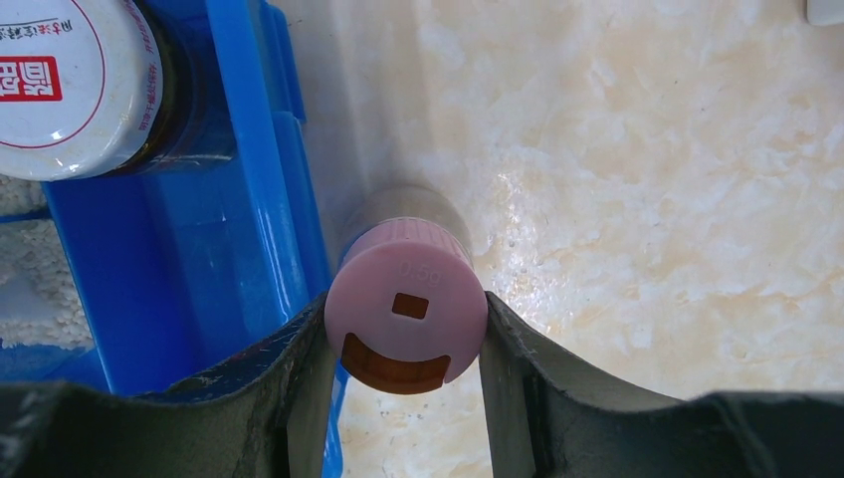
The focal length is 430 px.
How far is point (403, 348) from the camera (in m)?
0.118
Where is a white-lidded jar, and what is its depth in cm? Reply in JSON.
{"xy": [106, 110], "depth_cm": 11.4}
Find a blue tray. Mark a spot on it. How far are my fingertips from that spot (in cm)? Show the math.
Where the fingertips would meet: pixel (410, 301), depth ≈ 14.9 cm
Blue tray: pixel (194, 248), depth ≈ 22.1 cm
Forward = object depth - fingertip depth = 22.1 - 14.9 = 7.2 cm
Right of the fingertips ≈ -11.4 cm
Down from the fingertips ≈ -1.7 cm
Distance = sqrt(forward^2 + right^2 + down^2) = sqrt(7.2^2 + (-11.4)^2 + (-1.7)^2) = 13.6 cm
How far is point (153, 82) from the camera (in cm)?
11.9
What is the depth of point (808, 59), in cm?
21.5
